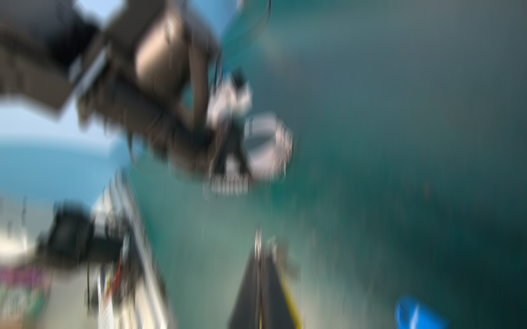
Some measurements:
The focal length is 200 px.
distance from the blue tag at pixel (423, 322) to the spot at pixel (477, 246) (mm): 67
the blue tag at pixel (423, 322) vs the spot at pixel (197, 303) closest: blue tag at pixel (423, 322)
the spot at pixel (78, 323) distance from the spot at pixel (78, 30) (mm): 518
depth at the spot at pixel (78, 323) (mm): 402
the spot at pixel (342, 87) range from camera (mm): 285
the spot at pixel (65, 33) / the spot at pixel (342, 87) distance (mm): 297
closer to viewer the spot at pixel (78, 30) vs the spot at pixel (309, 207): spot at pixel (78, 30)
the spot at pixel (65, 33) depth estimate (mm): 119
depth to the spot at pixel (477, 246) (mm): 159
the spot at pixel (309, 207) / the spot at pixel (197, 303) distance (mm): 192
